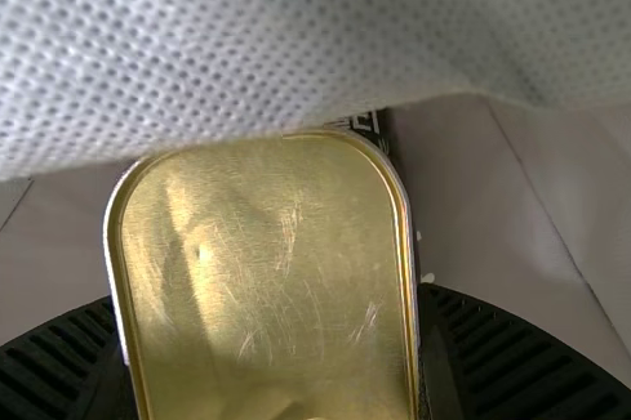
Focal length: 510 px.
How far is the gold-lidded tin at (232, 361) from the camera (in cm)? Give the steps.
Actual size ~ 5.3 cm
Endpoints: (132, 371), (416, 345)
Apparent size = sqrt((416 - 132)**2 + (371 - 345)**2) = 285 px
Distance = focal length * actual size / apparent size = 510 * 5.3 / 285 = 9.5 cm
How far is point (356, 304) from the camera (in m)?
0.096
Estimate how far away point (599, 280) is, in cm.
24.3
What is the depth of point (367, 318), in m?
0.096
